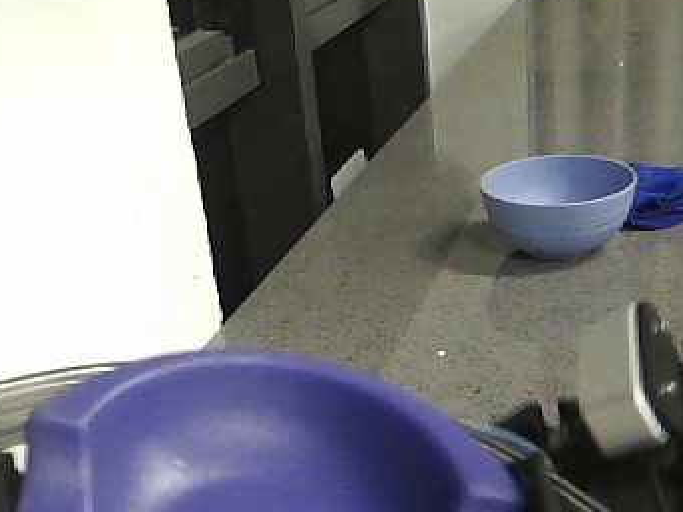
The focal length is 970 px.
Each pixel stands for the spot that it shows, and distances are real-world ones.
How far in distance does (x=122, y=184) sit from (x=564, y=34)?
1.341 m

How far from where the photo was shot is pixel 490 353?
809 mm

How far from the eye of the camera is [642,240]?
976 millimetres

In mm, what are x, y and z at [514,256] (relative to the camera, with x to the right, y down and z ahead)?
(169, 0, 978)

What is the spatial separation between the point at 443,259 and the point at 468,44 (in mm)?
1509

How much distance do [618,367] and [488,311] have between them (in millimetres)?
493

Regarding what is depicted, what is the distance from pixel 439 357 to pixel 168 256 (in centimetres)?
23.9

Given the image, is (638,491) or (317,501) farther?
(638,491)

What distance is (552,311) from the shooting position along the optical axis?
2.835 feet

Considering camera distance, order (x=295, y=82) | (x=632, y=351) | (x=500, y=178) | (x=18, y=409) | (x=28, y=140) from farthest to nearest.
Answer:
(x=295, y=82) → (x=500, y=178) → (x=28, y=140) → (x=632, y=351) → (x=18, y=409)

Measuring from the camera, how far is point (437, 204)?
44.49 inches

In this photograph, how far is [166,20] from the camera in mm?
783

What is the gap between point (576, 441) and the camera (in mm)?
422

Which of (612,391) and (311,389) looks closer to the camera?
(311,389)

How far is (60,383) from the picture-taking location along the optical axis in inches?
8.20

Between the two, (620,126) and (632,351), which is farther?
(620,126)

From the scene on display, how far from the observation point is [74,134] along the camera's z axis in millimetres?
672

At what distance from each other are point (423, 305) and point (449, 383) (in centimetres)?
13.5

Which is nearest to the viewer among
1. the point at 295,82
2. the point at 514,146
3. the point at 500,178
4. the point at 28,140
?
the point at 28,140

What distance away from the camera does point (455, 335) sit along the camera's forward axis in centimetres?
84.2

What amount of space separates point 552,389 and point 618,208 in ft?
0.765

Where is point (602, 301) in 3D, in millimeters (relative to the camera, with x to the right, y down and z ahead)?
(224, 39, 868)

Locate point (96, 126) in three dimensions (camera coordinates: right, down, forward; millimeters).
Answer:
(-178, -94, 697)
